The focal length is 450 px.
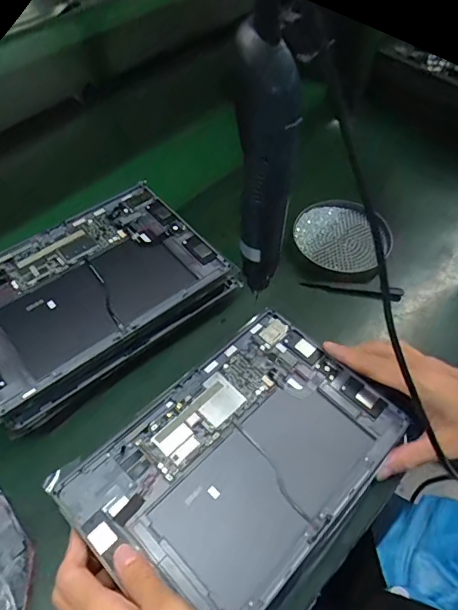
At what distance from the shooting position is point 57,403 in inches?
16.11

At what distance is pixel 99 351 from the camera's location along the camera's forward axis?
16.11 inches

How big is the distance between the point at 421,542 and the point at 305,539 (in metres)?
0.228

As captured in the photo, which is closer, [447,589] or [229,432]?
[229,432]

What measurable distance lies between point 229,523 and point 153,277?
239 mm

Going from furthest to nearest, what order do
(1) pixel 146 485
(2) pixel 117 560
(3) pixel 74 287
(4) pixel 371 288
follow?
(4) pixel 371 288 > (3) pixel 74 287 > (1) pixel 146 485 > (2) pixel 117 560

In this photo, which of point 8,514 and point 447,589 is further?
point 447,589

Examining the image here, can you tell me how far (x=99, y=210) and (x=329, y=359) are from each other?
29.8 centimetres

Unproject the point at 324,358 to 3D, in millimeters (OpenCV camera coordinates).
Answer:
(92, 51, 434)

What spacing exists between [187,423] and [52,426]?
0.132m

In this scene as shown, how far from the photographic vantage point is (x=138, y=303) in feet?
1.440

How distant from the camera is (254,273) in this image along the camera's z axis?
0.387 meters

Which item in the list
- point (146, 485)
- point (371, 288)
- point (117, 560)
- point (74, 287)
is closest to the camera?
point (117, 560)

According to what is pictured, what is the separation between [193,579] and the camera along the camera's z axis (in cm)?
32.2

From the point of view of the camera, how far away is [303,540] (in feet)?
1.109

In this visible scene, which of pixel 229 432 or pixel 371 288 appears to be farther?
pixel 371 288

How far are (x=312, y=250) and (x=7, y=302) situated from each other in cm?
33.7

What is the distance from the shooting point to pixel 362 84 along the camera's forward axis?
0.532 m

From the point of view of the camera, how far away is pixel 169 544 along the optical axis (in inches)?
13.13

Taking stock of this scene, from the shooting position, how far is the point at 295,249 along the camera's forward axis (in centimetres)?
52.3

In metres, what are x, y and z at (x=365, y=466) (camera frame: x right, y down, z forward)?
(0.113, 0.134, 0.374)

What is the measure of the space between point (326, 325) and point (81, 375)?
10.80 inches

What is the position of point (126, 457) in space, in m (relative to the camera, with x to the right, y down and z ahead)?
(-0.083, 0.124, 0.366)
